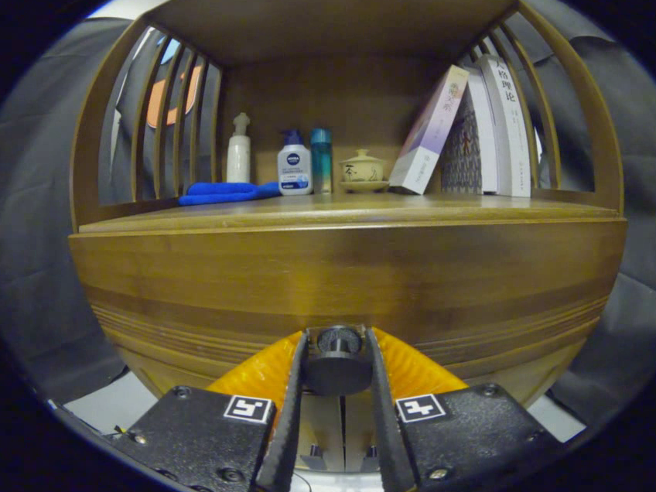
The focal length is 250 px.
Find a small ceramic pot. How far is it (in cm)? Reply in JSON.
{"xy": [362, 168], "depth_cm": 37.0}
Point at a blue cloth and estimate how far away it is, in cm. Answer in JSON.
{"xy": [207, 193], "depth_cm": 32.3}
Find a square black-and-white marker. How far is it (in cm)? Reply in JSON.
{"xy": [417, 408], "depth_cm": 5.8}
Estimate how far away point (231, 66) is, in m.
0.392
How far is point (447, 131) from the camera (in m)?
0.264
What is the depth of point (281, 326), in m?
0.137
